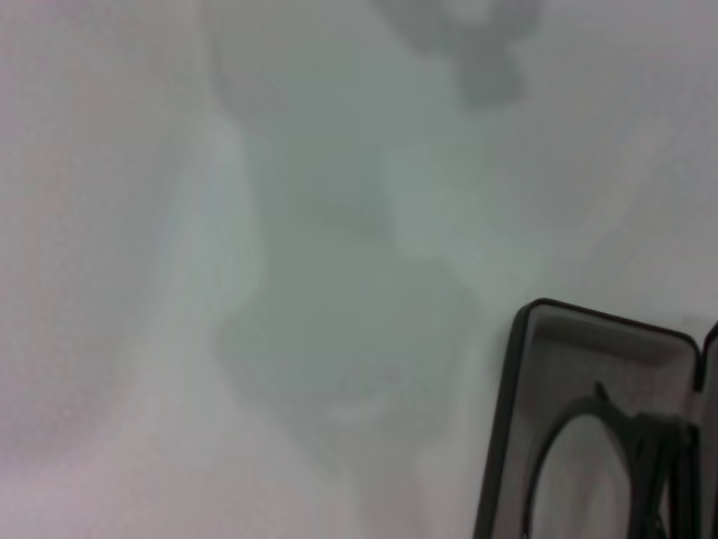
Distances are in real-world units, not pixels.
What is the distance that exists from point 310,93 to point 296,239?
0.061 meters

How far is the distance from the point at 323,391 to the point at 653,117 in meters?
0.187

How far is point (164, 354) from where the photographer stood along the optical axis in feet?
0.817

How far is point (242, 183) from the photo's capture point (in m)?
0.266

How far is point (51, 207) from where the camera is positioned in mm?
252

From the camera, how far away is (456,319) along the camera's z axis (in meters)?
0.269

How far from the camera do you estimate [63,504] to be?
0.235 meters

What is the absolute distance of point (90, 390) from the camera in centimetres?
24.3

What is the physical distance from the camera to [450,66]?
289 millimetres

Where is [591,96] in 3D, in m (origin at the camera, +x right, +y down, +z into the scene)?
(0.098, -0.077, 0.298)

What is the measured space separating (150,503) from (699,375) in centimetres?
21.3

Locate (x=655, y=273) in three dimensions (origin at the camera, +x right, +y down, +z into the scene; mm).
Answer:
(121, 0, 286)

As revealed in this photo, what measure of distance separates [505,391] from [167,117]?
16.8 centimetres

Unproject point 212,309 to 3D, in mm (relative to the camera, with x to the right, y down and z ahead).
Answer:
(-58, 14, 255)

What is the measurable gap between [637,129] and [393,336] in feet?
0.467

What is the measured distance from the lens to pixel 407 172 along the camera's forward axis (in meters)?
0.277

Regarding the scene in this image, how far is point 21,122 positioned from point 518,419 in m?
0.217

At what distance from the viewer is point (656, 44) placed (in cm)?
30.8
